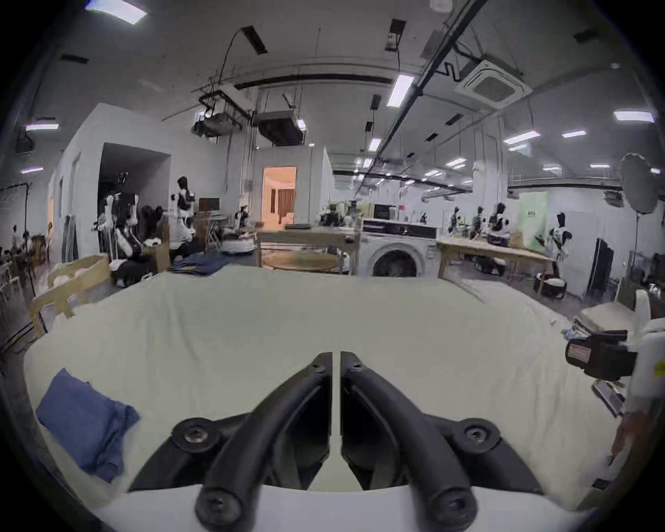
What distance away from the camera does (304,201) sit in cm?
610.5

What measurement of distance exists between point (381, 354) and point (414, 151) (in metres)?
10.30

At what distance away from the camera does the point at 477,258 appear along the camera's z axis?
12.234 ft

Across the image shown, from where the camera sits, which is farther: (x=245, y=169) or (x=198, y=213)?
(x=245, y=169)

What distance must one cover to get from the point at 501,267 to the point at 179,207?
6486 mm

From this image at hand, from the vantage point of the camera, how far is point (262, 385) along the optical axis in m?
0.29

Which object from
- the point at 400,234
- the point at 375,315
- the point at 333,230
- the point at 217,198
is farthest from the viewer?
the point at 217,198

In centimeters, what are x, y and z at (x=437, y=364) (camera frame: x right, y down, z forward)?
(23.2, 21.8, 36.4)

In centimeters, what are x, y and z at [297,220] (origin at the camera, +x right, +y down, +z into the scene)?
(-115.6, -150.3, 624.6)

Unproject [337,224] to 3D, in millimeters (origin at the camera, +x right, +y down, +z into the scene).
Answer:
(71, -599, 2749)

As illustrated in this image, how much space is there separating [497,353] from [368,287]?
56.3 cm

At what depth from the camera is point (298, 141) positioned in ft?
17.75

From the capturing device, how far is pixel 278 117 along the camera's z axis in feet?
13.28

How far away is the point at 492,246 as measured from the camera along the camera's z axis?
1.56 m

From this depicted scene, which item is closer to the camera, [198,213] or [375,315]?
[375,315]

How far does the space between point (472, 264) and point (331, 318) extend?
5157mm

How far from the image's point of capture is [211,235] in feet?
12.80

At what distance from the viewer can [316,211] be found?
6229 millimetres

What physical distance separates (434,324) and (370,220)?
0.96 meters

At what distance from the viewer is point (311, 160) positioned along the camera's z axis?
18.863 ft

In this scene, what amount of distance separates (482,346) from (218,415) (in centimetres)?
61.4

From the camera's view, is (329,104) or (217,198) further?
(329,104)

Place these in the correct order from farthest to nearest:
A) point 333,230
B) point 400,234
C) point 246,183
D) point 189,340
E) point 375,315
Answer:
point 246,183, point 333,230, point 400,234, point 375,315, point 189,340
